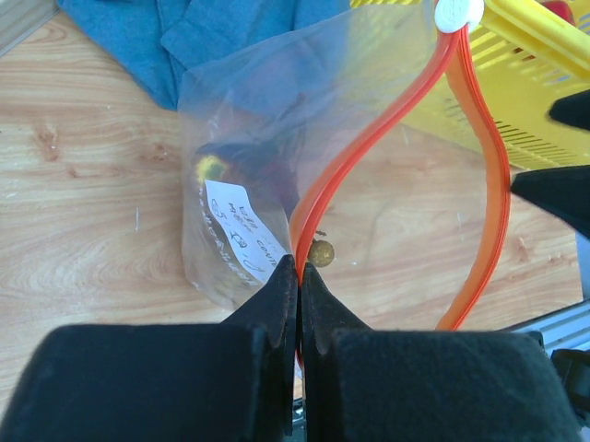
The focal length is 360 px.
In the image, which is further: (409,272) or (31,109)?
(409,272)

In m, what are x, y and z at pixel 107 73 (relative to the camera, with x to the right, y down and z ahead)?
(-0.179, -0.140, 0.329)

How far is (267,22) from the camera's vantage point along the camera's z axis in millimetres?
350

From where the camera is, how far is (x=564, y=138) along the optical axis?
0.42m

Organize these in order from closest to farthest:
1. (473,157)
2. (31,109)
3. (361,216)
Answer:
(31,109), (361,216), (473,157)

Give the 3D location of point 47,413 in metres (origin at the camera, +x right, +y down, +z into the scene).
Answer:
(-0.021, 0.016, 0.030)

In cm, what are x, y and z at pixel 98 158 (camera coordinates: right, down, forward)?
(-18.3, -5.9, 32.3)

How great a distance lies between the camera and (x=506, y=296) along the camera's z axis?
1.820 ft

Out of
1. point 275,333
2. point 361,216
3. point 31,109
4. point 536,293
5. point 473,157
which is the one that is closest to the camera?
point 275,333

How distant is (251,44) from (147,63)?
0.325ft

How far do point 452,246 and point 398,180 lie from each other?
5.08 inches

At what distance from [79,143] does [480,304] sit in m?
0.54

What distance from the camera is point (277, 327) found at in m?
0.08

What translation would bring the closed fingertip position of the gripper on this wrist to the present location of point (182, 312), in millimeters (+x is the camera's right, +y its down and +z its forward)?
(-113, 67, 199)

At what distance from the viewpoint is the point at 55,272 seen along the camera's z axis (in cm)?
30.5

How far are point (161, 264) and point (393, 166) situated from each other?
12.02 inches

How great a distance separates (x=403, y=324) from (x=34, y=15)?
493 millimetres

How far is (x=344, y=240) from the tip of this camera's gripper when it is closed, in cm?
28.7

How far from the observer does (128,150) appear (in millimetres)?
334

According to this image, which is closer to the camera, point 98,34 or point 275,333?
point 275,333

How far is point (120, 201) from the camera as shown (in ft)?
1.08

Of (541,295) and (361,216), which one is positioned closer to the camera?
(361,216)

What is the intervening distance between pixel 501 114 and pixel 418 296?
0.793 ft

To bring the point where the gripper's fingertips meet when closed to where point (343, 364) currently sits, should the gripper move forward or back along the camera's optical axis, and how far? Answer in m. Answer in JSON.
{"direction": "back", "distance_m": 0.115}

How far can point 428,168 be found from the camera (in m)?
0.49

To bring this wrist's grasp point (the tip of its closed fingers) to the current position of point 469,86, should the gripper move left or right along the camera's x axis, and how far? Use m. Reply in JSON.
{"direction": "right", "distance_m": 0.070}

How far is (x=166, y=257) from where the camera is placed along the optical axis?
0.34 metres
